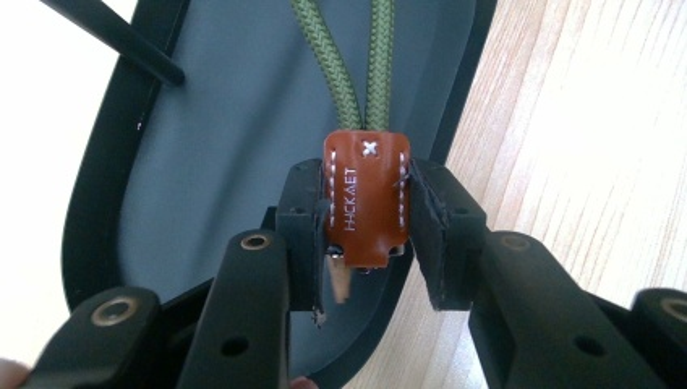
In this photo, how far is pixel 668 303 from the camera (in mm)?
63

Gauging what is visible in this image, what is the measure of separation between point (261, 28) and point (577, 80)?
17.2 cm

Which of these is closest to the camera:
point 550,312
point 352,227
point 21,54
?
point 550,312

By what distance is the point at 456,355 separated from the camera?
0.615 ft

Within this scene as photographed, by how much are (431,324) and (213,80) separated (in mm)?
174

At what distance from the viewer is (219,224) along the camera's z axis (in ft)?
0.61

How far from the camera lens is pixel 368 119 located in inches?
4.41

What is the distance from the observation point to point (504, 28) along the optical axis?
18.8 centimetres

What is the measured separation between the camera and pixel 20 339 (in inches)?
7.20

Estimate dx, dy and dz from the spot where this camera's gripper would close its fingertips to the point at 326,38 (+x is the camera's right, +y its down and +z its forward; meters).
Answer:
(-0.010, -0.044, 0.002)

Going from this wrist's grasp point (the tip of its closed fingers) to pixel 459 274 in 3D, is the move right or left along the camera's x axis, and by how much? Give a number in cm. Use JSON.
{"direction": "right", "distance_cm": 2.2}

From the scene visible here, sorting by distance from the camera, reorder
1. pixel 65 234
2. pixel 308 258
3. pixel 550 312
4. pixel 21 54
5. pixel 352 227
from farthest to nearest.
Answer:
1. pixel 21 54
2. pixel 65 234
3. pixel 352 227
4. pixel 308 258
5. pixel 550 312

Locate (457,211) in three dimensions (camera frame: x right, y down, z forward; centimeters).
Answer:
(2.6, 0.4, 8.0)

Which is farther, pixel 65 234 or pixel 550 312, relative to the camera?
pixel 65 234

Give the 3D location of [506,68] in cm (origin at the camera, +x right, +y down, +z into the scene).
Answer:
(8.8, -6.8, 18.8)

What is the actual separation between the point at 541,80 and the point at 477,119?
42 millimetres

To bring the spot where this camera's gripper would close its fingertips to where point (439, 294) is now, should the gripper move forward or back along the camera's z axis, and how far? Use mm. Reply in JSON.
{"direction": "back", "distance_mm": 25}

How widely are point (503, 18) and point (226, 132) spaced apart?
0.527ft

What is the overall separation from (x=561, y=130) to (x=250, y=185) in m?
0.17

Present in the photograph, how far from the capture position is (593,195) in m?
0.19

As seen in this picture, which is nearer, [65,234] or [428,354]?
[65,234]

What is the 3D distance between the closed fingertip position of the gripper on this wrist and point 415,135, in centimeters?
8.9

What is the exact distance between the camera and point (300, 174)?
0.10 m

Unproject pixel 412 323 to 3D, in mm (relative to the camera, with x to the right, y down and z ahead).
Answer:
(37, 68, 187)

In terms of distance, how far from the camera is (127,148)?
176 millimetres

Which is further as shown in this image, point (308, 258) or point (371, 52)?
point (371, 52)

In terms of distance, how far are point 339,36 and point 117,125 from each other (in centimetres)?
11.8
